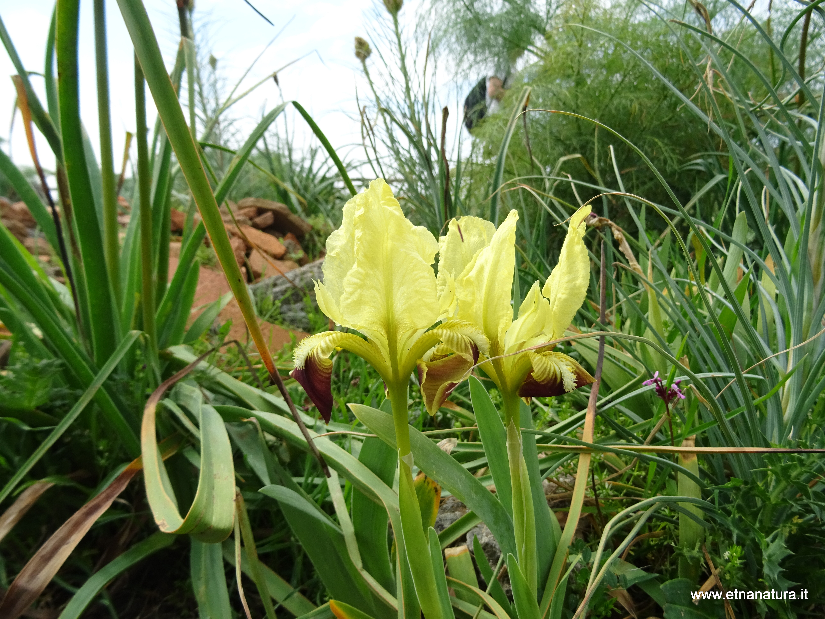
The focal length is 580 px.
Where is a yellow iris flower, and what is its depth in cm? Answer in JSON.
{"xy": [384, 304], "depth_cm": 17.4}
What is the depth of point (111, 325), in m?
0.336
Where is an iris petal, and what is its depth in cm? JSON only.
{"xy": [553, 375], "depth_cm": 17.4}
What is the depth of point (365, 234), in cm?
16.5
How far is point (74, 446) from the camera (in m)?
0.320
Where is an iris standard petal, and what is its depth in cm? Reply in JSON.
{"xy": [490, 285], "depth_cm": 17.9}
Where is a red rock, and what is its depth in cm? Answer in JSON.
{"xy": [279, 215], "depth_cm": 115.9}
